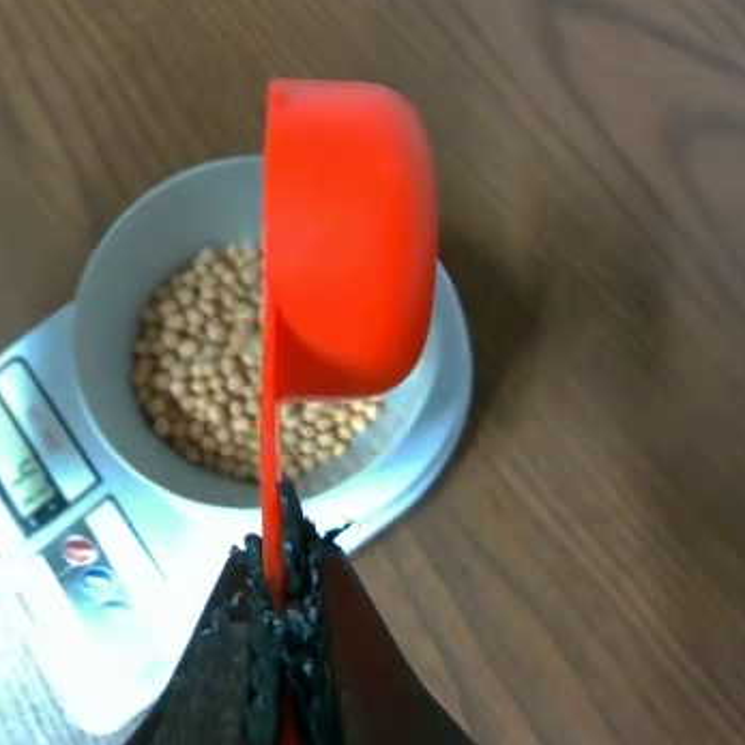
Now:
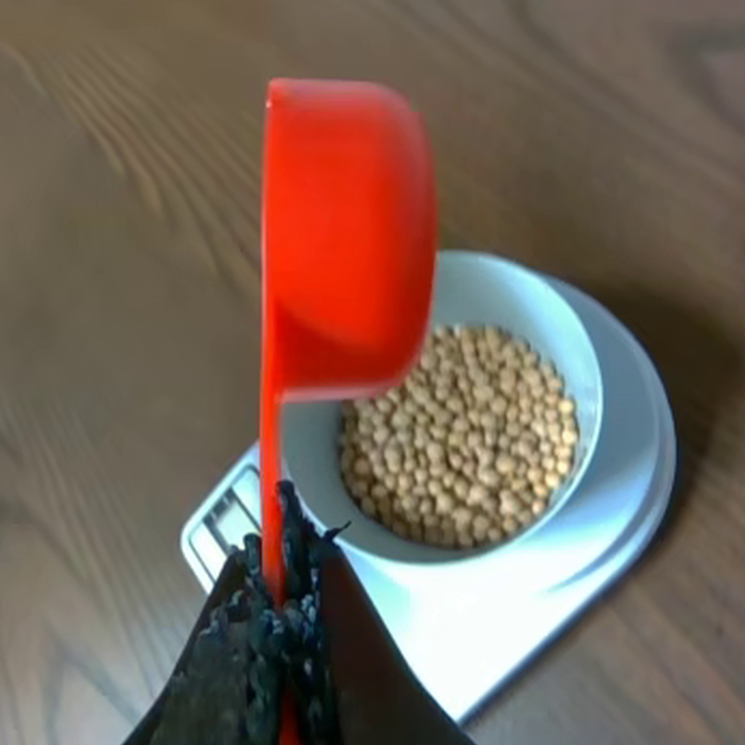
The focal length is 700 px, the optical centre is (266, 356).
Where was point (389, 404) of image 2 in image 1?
[201, 316]
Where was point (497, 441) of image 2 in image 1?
hidden
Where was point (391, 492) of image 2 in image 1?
[189, 414]
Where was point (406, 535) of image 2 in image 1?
[198, 461]
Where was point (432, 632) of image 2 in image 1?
[206, 560]
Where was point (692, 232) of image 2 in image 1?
[514, 190]
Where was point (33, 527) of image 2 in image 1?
out of view
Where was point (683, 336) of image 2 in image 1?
[488, 291]
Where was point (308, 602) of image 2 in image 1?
on the gripper
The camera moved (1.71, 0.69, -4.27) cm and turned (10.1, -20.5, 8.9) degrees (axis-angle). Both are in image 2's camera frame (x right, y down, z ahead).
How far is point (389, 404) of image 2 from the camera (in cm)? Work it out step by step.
Match in image 1: (201, 316)
Lens distortion: small
With the camera's turn undone = (201, 316) rotated by (-10.1, 20.5, -8.9) degrees = (460, 432)
Shift in x = 460 - 389 = 71 px
Pixels from centre = 460 - 266 = 194 px
Depth = (focal length * move right - pixels from centre * move ahead) / shift = (700 * 1.71 - 194 * (-4.27)) / 71 = (1197 - (-828.38)) / 71 = 2025.38 / 71 = 28.5 cm
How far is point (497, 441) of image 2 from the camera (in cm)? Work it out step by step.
Match in image 1: hidden, so can't triangulate
Depth by eye: about 26.9 cm
